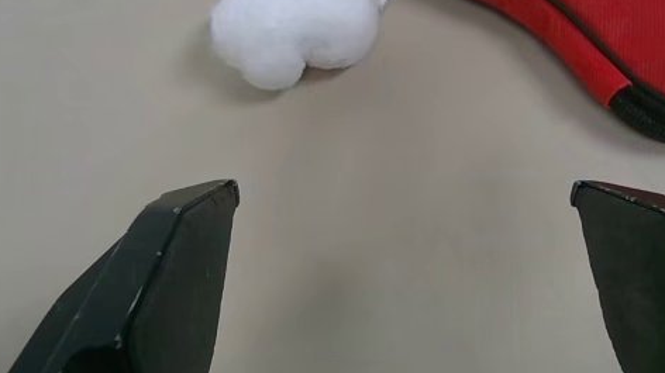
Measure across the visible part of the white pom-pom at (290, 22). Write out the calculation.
True span ≈ 6.0 cm
Opposite edges: (212, 31), (378, 13)
Apparent span = √((378 - 212)² + (31 - 13)²) = 167 px
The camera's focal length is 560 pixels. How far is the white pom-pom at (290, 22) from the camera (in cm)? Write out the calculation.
Distance = focal length × true span / apparent span = 560 × 6.0 / 167 = 20.1 cm
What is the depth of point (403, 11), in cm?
21.7
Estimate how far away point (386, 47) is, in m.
0.209
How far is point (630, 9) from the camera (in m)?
0.196
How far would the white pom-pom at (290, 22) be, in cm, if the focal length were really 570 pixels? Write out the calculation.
Distance = focal length × true span / apparent span = 570 × 6.0 / 167 = 20.5 cm
